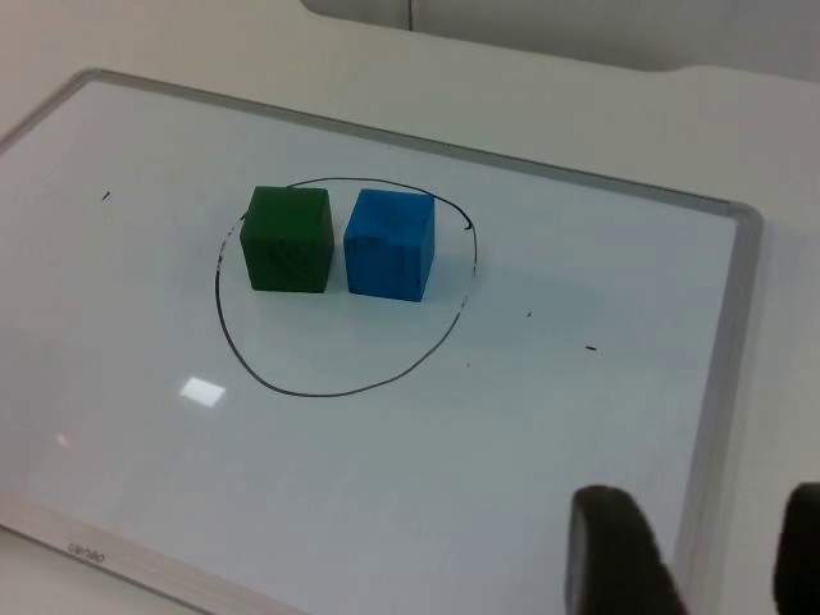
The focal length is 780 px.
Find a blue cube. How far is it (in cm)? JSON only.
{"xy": [391, 244], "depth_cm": 46.8}
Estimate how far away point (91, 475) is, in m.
0.424
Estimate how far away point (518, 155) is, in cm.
61.4
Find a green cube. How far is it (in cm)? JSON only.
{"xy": [288, 238], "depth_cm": 47.4}
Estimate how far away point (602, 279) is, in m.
0.515
